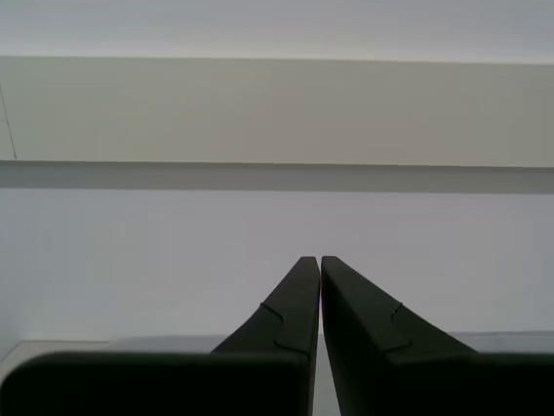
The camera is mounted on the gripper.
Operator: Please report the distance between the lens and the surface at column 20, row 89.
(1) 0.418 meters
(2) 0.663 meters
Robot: (1) 0.418 meters
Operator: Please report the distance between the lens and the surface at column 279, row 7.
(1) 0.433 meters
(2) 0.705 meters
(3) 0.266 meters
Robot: (1) 0.433 meters
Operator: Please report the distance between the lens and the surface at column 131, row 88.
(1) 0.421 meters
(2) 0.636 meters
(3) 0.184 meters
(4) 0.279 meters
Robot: (1) 0.421 meters
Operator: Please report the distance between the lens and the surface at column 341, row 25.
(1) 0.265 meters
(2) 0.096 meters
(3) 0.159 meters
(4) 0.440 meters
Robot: (4) 0.440 meters
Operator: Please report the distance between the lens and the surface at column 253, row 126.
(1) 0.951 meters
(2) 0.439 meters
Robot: (2) 0.439 meters
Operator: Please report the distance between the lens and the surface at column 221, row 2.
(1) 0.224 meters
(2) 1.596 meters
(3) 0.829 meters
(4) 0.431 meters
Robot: (4) 0.431 meters
